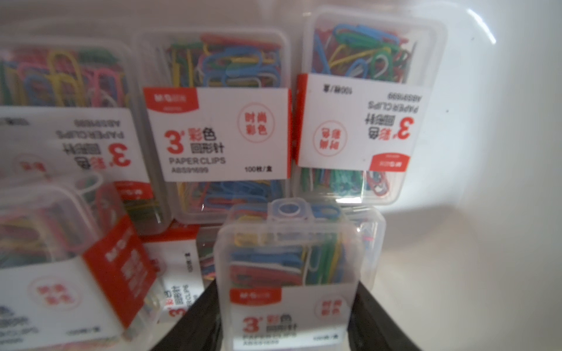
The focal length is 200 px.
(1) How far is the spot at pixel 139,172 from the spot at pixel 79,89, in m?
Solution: 0.031 metres
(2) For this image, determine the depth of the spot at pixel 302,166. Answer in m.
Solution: 0.081 metres
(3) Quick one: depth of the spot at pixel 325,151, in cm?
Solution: 7.8 centimetres
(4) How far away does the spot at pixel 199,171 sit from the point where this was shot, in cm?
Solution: 7.6 centimetres
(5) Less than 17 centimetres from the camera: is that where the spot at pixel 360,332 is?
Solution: Yes
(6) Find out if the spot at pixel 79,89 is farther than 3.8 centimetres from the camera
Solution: Yes
